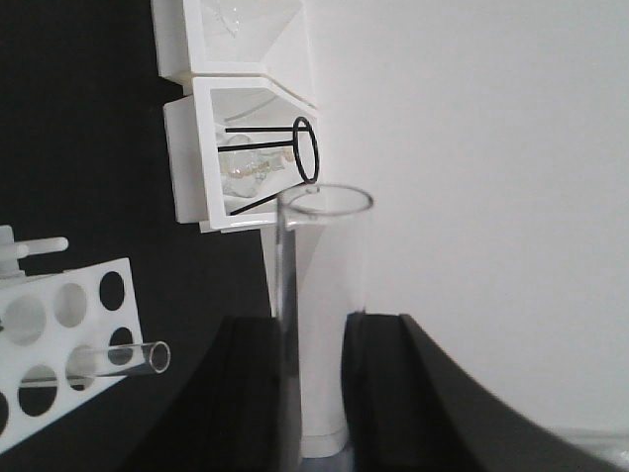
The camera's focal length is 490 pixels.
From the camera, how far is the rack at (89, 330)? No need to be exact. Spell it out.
twenty-five centimetres
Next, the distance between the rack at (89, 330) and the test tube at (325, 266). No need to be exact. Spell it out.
nineteen centimetres
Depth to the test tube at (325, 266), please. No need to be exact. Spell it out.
eleven centimetres
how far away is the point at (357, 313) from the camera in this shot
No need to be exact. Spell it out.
eleven centimetres
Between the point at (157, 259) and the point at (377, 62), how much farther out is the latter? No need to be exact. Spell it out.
nineteen centimetres
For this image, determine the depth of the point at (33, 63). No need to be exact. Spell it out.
thirty-six centimetres
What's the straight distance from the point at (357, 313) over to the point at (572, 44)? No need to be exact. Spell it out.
sixty-three centimetres
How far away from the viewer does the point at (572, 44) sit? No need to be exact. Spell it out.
sixty centimetres
